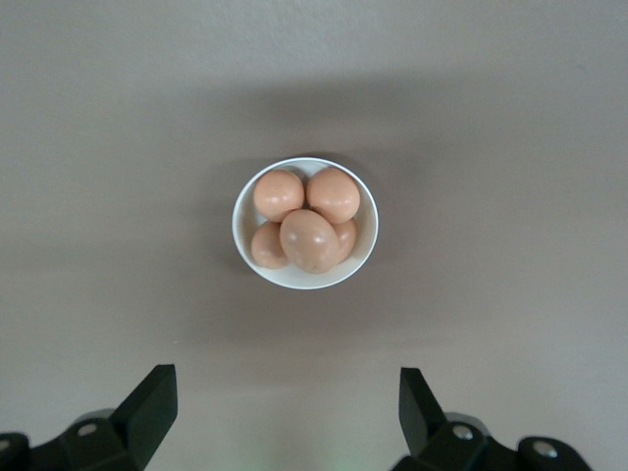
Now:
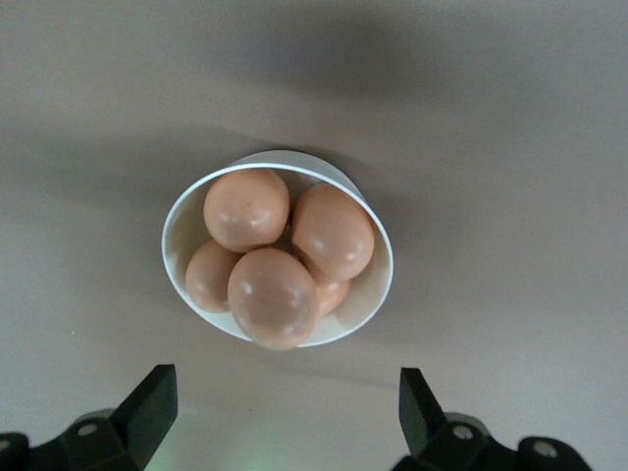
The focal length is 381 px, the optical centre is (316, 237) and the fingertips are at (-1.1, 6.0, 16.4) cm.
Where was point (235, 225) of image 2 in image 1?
[274, 202]
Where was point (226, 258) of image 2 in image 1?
[274, 229]
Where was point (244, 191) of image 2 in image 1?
[275, 182]
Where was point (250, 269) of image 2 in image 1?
[290, 224]
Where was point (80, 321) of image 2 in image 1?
[180, 328]
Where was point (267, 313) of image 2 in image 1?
[309, 249]
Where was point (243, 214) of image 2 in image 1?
[278, 193]
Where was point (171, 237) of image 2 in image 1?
[238, 226]
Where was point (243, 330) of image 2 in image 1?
[300, 267]
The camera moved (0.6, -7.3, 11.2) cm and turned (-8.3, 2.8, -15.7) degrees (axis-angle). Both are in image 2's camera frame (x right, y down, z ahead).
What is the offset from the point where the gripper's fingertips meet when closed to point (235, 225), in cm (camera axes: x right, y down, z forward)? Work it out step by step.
Same point in image 1: (274, 202)
Lens distortion: small
Corrected for the turn = (274, 202) rotated by (8.3, -2.8, 15.7) degrees = (273, 132)
Disparity in y = 132 - 225 = -93 px
Pixels from centre = 132 - 237 = -105 px
Depth = (focal length * move down - pixels from centre * move ahead) / disparity = (381 * (-7.3) - (-105) * 11.2) / (-93) = (-2781.3 - (-1176)) / (-93) = -1605.3 / (-93) = 17.3 cm
Right of the camera = (x - centre x) * depth / focal length = (235 - 316) * 17.3 / 381 = -3.7 cm
Down from the camera = (y - centre y) * depth / focal length = (225 - 237) * 17.3 / 381 = -0.5 cm
Offset = (right, down, depth) - fingertips = (-3.7, -0.5, 17.3) - (-1.1, 6.0, 16.4) = (-2.6, -6.5, 0.9) cm
Would closing now pinch that exact spot? no
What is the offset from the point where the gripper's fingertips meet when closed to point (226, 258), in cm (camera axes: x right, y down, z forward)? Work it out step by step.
Same point in image 1: (274, 229)
Lens distortion: small
Corrected for the turn = (274, 229) rotated by (8.3, -2.8, 15.7) degrees = (266, 160)
Disparity in y = 160 - 258 = -98 px
Pixels from centre = 160 - 237 = -77 px
Depth = (focal length * move down - pixels from centre * move ahead) / disparity = (381 * (-7.3) - (-77) * 11.2) / (-98) = (-2781.3 - (-862.4)) / (-98) = -1918.9 / (-98) = 19.6 cm
Right of the camera = (x - centre x) * depth / focal length = (226 - 316) * 19.6 / 381 = -4.6 cm
Down from the camera = (y - centre y) * depth / focal length = (258 - 237) * 19.6 / 381 = 1.1 cm
Offset = (right, down, depth) - fingertips = (-4.6, 1.1, 19.6) - (-1.1, 6.0, 16.4) = (-3.5, -4.9, 3.2) cm
Would closing now pinch that exact spot? no
